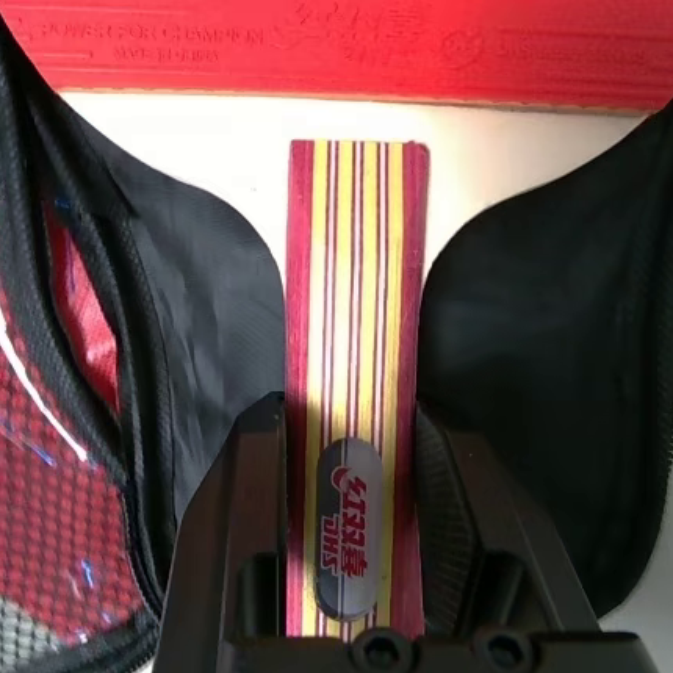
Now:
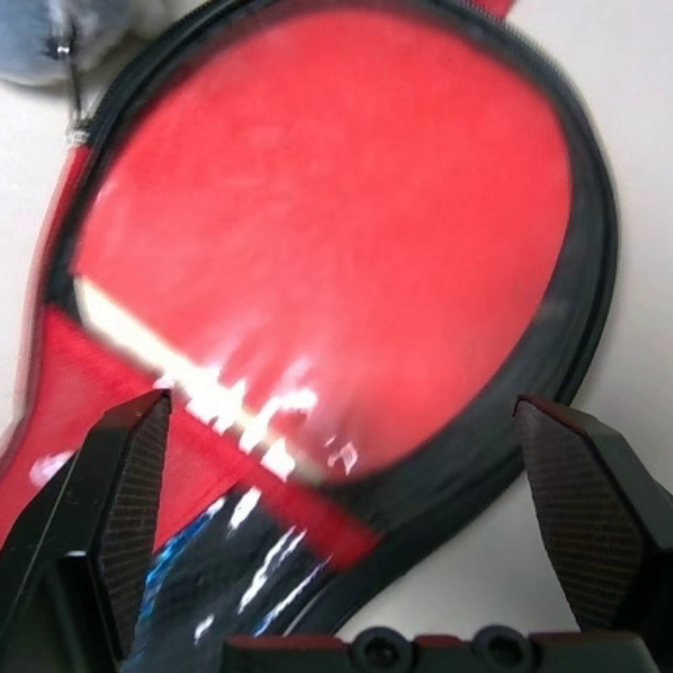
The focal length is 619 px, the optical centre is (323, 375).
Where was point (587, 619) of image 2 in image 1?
on the gripper
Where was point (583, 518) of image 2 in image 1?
on the gripper
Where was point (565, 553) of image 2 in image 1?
on the gripper
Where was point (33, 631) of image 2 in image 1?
on the gripper
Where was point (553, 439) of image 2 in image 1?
on the gripper
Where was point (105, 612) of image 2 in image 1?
on the gripper
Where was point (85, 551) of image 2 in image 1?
on the gripper
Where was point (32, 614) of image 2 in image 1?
on the gripper
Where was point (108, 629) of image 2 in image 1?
on the gripper
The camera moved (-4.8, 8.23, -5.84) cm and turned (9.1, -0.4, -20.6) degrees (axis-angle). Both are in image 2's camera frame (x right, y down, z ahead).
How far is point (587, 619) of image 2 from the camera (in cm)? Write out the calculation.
Same point in image 1: it moves with the camera, so can't triangulate
Depth ~ 9.9 cm
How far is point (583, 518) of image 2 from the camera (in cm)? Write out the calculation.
Same point in image 1: it moves with the camera, so can't triangulate
Depth ~ 10.1 cm
